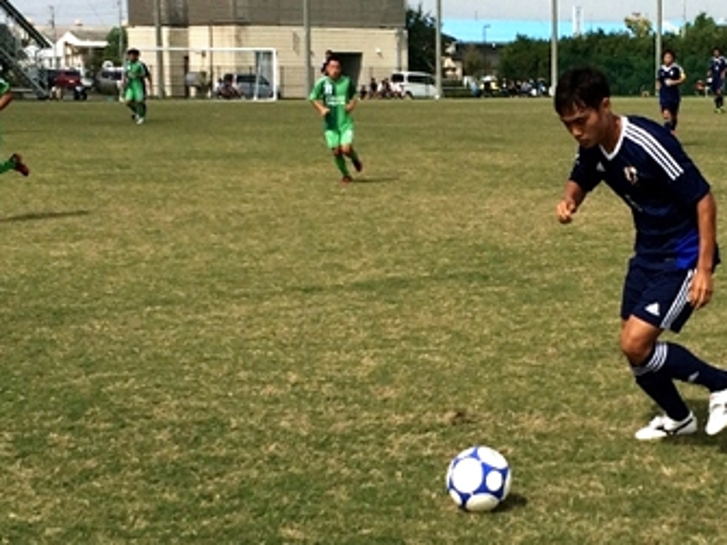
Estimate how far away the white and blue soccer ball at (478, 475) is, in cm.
446.1
